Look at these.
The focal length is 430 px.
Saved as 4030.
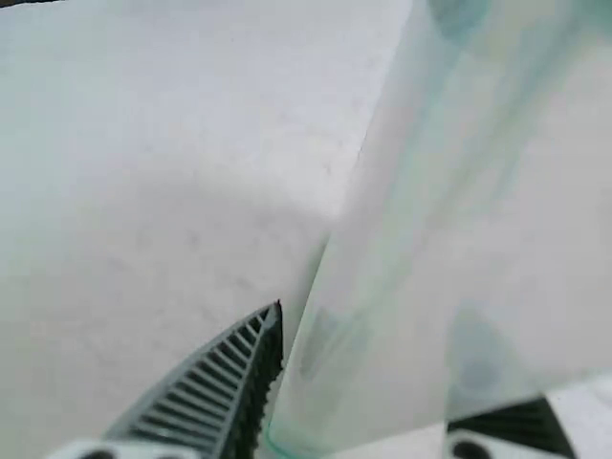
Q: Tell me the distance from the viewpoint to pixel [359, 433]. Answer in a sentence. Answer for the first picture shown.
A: I'd estimate 15.6 cm.
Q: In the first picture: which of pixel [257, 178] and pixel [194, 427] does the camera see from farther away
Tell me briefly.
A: Pixel [257, 178].
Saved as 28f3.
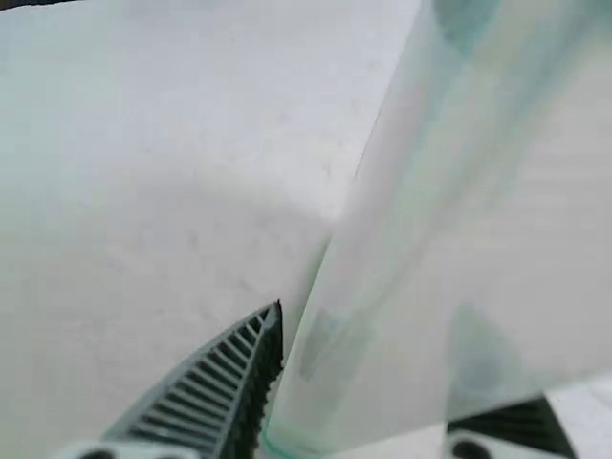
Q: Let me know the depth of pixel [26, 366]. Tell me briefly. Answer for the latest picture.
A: Roughly 19.3 cm.
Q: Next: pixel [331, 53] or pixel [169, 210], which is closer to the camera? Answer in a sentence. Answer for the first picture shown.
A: Pixel [169, 210] is in front.
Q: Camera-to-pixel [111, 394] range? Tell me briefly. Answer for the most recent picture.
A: Maybe 18.9 cm.
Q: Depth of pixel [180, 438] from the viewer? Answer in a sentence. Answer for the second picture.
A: Its depth is about 8.2 cm.
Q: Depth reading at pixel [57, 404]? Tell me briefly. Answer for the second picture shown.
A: Estimated at 18.7 cm.
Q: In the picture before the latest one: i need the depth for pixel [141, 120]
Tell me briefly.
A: Close to 23.6 cm.
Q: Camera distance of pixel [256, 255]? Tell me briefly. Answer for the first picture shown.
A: Maybe 20.7 cm.
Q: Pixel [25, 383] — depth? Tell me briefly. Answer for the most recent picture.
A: Maybe 19.0 cm.
